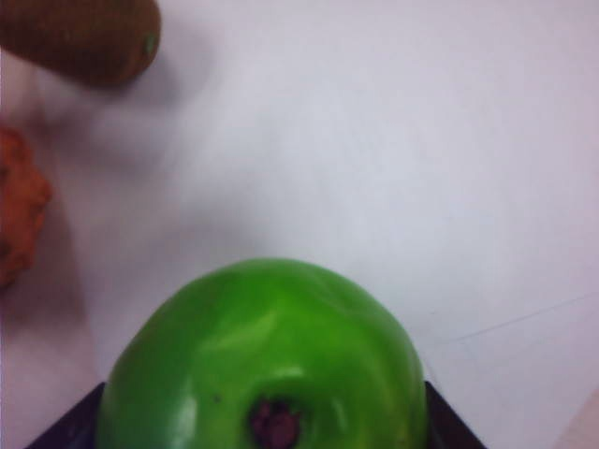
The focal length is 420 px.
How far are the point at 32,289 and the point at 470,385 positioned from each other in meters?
0.189

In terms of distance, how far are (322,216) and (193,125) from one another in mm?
73

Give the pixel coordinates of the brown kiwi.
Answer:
(80, 40)

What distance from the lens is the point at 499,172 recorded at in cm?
20.8

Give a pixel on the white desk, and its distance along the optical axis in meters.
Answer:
(374,167), 0.202 meters

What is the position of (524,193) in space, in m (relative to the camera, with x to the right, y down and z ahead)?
(0.106, -0.015, 0.207)

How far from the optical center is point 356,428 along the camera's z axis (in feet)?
0.246

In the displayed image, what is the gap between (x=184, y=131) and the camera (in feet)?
0.646

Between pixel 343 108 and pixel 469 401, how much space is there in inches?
5.68

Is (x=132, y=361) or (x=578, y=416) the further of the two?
(x=578, y=416)

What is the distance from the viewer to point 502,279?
196 millimetres

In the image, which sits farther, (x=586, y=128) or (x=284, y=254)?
(x=586, y=128)

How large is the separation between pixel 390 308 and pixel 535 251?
2.97 inches

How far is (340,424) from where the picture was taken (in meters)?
0.075

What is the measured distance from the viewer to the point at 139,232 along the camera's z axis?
0.185m

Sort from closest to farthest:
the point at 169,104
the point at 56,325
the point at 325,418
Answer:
the point at 325,418
the point at 56,325
the point at 169,104

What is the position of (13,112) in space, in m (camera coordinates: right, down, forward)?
(-0.131, -0.050, 0.192)

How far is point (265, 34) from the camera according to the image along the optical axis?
212 millimetres

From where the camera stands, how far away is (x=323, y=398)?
77 millimetres

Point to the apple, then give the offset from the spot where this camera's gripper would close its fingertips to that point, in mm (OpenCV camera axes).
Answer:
(265, 364), offset (2, -12, -18)
